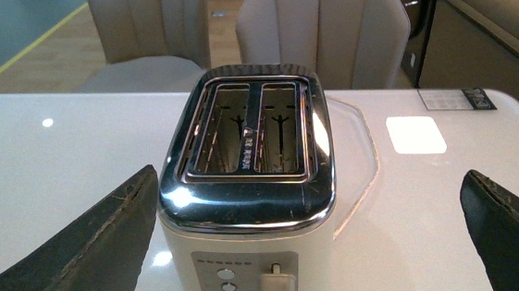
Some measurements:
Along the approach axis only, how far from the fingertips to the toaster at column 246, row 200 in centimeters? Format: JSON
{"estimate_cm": 13.2}

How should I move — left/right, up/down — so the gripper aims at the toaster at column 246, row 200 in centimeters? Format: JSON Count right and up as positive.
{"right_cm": -3.3, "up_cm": -14.1}

